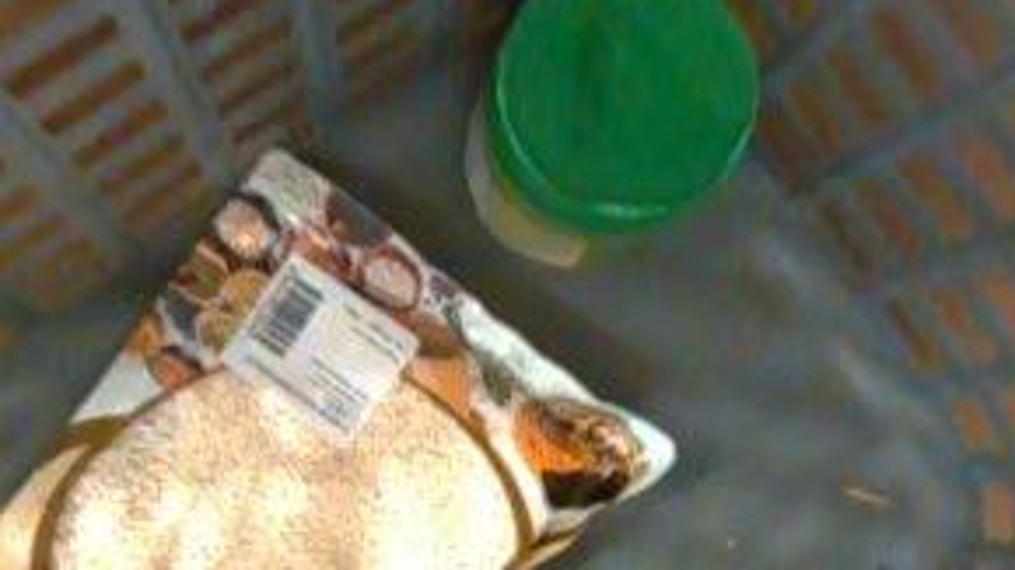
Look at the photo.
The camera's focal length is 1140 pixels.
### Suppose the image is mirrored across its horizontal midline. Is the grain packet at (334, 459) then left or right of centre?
left

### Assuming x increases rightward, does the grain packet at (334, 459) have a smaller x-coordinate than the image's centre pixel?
yes

